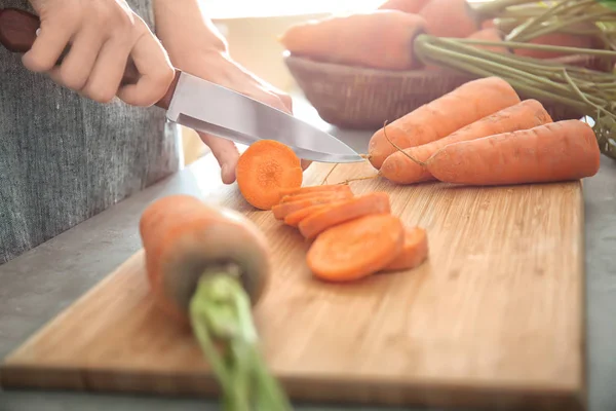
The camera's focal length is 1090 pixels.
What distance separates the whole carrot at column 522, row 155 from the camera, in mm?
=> roughly 723 mm
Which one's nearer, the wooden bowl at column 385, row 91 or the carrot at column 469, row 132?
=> the carrot
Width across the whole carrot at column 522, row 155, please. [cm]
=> roughly 3.4 cm
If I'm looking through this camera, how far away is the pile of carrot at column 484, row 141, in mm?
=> roughly 739 mm
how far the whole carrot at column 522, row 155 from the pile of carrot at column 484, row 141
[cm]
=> roughly 3.0 cm
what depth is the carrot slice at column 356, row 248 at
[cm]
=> roughly 58.8 cm
